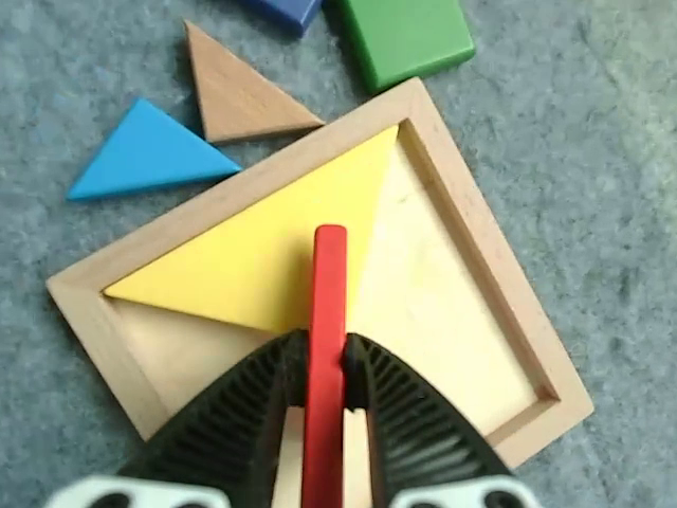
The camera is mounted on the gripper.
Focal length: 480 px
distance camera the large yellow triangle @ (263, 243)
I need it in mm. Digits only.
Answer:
133
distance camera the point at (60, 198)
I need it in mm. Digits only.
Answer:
134
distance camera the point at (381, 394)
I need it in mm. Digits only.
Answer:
101
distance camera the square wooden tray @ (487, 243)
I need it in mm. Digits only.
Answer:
146
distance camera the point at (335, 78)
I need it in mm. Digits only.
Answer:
147
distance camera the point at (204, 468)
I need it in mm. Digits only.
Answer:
80
